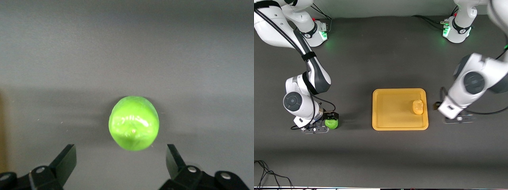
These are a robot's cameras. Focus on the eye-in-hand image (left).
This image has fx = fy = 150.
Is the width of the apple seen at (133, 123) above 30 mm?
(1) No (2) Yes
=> 2
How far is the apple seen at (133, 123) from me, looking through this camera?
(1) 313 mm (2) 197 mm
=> 2
